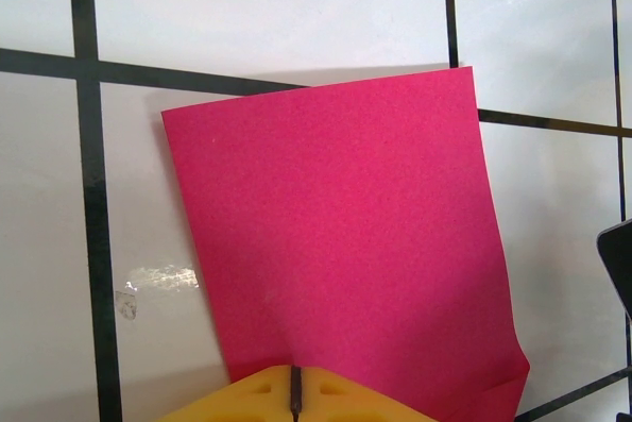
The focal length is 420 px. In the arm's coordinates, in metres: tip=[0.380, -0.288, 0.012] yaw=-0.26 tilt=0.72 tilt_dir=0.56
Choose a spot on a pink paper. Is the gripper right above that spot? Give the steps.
Pink paper: at (338, 200)
Where the gripper would land: (289, 384)
Gap right in the picture ≈ 0.013 m
Gap up in the picture ≈ 0.043 m
Picture right, in the arm's axes = (cos(yaw), sin(yaw)) = (cos(-0.26), sin(-0.26)) = (0.966, -0.257)
Picture up, in the arm's axes = (-sin(yaw), cos(yaw)) = (0.257, 0.966)
Move = gap right × picture right + gap up × picture up = 0.013 × (0.966, -0.257) + 0.043 × (0.257, 0.966) = (0.024, 0.038) m
Target = tip + move = (0.380, -0.288) + (0.024, 0.038) = (0.404, -0.250) m
Length of the move = √(0.024² + 0.038²) = 0.045 m
Lined up (within 0.02 m)? 0.045 ≥ 0.02, so no
